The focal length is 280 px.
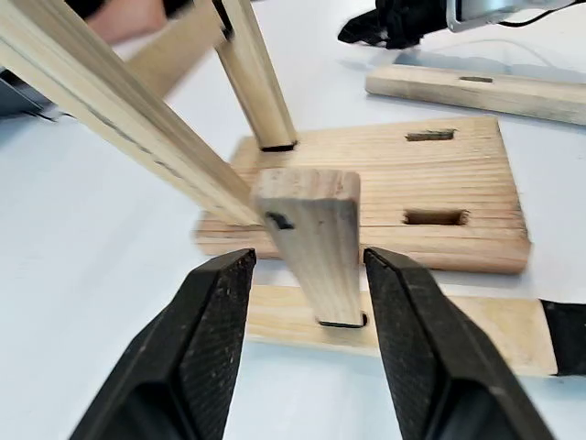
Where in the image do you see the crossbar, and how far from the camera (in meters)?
(311, 235), 0.088 meters

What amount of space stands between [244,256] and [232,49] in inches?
7.79

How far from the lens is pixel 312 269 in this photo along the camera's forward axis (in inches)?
4.09

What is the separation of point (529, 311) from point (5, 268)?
0.47 metres

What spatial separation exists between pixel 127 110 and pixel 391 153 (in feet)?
0.59

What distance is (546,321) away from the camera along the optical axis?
14.2cm

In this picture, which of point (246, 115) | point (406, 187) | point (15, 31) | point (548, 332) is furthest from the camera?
point (246, 115)

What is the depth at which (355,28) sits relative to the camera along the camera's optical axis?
0.35 metres

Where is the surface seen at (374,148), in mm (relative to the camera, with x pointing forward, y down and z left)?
(232, -75, -60)

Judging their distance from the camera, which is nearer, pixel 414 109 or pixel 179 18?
pixel 179 18

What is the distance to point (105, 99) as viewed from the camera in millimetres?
120

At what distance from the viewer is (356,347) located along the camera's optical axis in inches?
6.04

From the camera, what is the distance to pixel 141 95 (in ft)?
0.43

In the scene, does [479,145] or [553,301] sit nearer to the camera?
[553,301]

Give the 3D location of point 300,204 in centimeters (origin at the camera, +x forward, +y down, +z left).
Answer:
(7.8, -0.9, 0.1)

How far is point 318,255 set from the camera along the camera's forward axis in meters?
0.10

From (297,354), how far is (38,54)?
0.18 metres

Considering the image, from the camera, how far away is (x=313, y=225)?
0.08 meters
